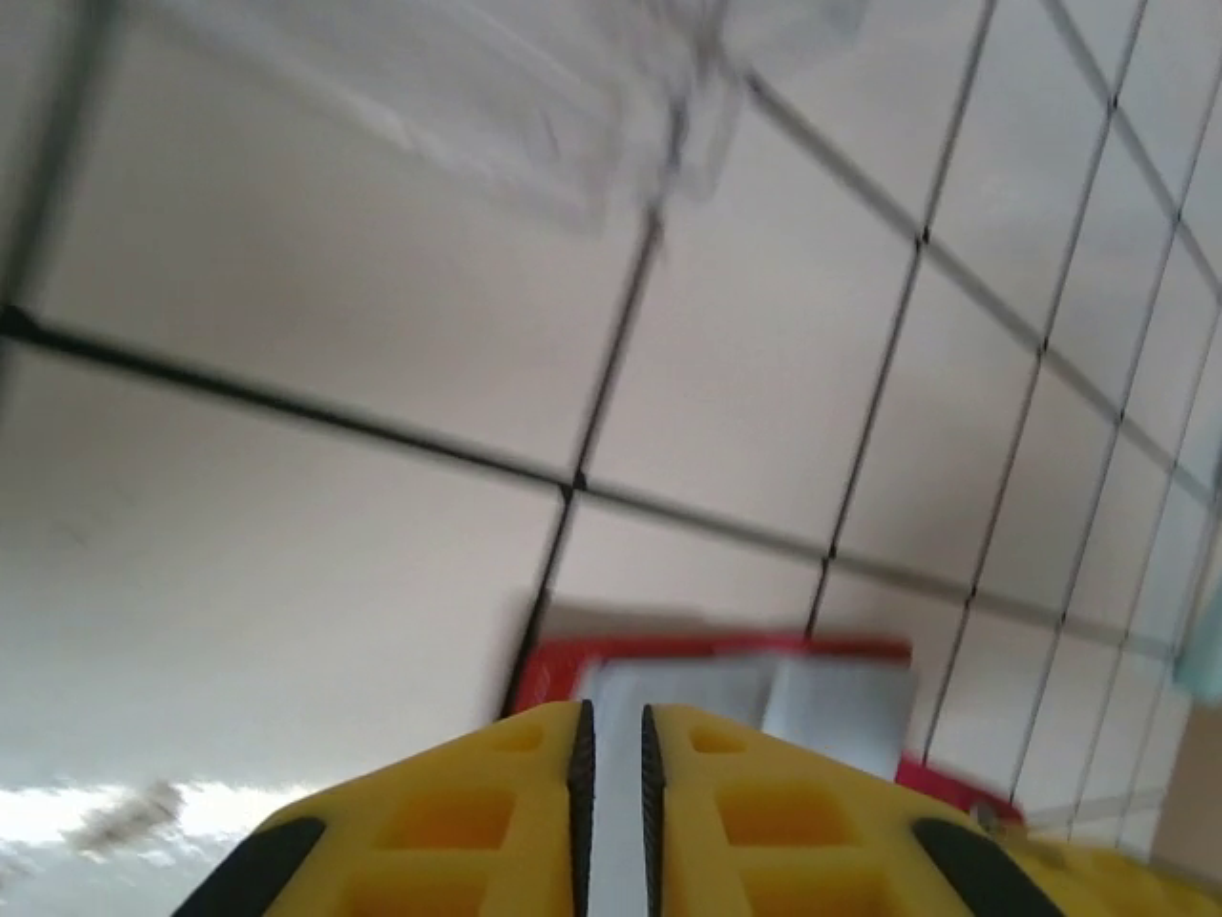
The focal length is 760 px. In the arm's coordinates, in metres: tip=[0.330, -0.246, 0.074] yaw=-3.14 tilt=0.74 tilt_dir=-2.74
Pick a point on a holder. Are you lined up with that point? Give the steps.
Holder: at (764, 684)
Spot straight below the gripper: (399, 595)
Error right in the image ≈ 0.096 m
Error up in the image ≈ -0.045 m
Image right, in the arm's axes = (cos(yaw), sin(yaw)) = (cos(-3.14), sin(-3.14)) = (-1.000, -0.002)
Image up, in the arm's axes = (-sin(yaw), cos(yaw)) = (0.002, -1.000)
Move = error right × image right + error up × image up = 0.096 × (-1.000, -0.002) + (-0.045) × (0.002, -1.000) = (-0.096, 0.045) m
New position = tip + move = (0.330, -0.246) + (-0.096, 0.045) = (0.234, -0.201) m
Length of the move = √((-0.096)² + 0.045²) = 0.106 m
Lined up (within 0.02 m)? 0.106 ≥ 0.02, so no
